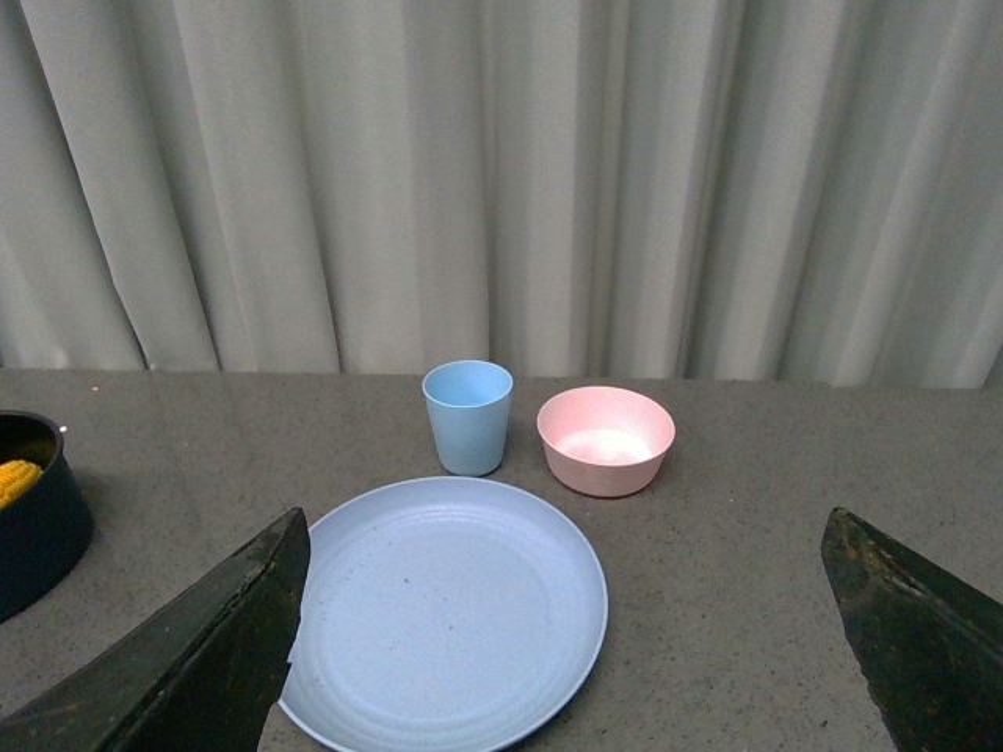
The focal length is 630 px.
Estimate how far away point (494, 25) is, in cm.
55.3
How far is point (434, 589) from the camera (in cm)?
43.4
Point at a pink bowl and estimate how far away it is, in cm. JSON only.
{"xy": [607, 437], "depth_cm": 59.3}
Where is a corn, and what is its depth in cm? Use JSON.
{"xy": [19, 473], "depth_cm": 49.1}
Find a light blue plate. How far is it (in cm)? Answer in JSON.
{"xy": [455, 622], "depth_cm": 41.1}
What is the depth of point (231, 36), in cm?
52.7
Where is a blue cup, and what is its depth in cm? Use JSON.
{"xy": [467, 392], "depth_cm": 56.9}
